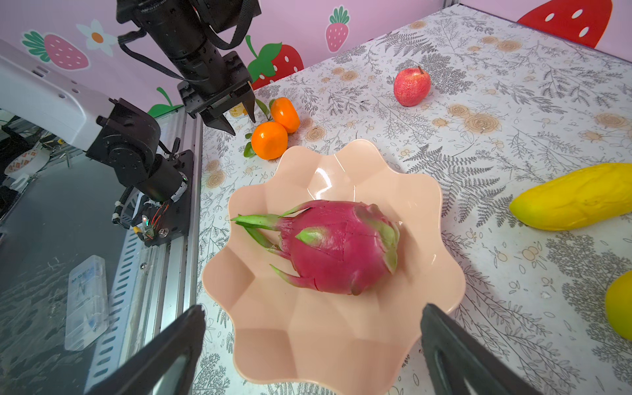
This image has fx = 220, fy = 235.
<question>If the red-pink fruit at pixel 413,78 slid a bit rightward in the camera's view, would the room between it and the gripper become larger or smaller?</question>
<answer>Larger.</answer>
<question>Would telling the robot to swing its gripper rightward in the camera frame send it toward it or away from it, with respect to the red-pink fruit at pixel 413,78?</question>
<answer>Toward it.</answer>
